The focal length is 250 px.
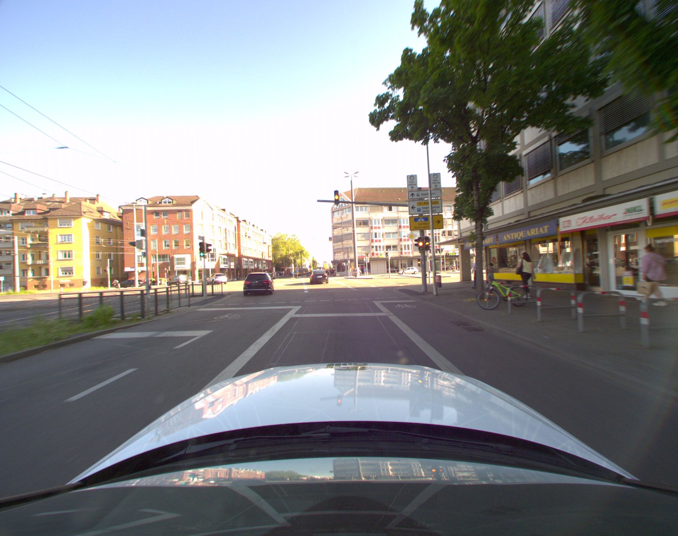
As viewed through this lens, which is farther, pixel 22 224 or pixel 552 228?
pixel 22 224

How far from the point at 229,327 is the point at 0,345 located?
4160mm

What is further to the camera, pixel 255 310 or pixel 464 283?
pixel 464 283

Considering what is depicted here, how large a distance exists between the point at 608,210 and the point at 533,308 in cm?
364

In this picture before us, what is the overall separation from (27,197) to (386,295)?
93165 millimetres

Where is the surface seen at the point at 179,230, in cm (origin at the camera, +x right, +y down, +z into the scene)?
(-3583, -781, 5542)

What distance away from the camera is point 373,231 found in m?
58.2

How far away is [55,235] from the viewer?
169ft

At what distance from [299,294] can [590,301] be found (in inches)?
507

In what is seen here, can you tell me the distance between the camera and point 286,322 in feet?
23.2

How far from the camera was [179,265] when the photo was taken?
55049 mm

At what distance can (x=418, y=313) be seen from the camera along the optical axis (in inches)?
321

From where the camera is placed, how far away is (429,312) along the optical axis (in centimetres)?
820

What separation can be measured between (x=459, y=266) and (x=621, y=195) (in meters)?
13.4

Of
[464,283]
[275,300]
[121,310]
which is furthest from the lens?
[464,283]

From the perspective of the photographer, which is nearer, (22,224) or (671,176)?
(671,176)

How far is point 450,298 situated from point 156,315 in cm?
1103

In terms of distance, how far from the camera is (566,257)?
37.1 feet

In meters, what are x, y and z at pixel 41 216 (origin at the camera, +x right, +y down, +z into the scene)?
(-64.62, -10.52, 54.26)

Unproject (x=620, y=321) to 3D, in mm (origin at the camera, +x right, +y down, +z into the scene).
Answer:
(6022, 1174, 5515)

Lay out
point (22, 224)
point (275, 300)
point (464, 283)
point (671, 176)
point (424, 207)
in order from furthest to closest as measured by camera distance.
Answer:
point (22, 224), point (464, 283), point (424, 207), point (275, 300), point (671, 176)

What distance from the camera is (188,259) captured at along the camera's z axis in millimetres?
55389

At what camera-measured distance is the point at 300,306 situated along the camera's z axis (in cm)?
1001
